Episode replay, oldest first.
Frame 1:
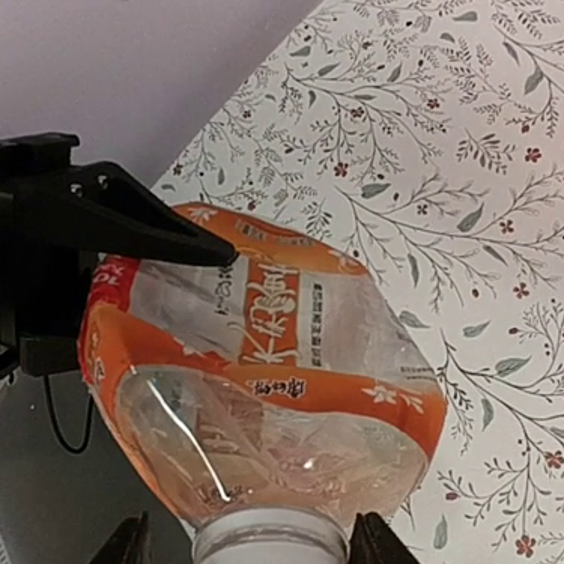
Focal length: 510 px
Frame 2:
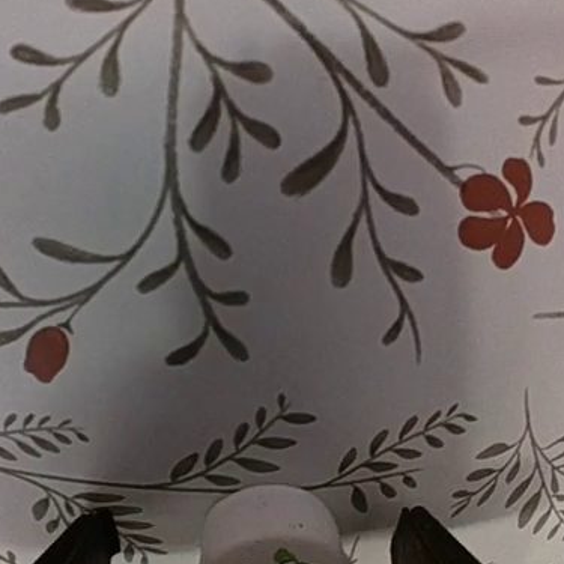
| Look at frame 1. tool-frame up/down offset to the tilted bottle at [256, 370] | up 4 mm |
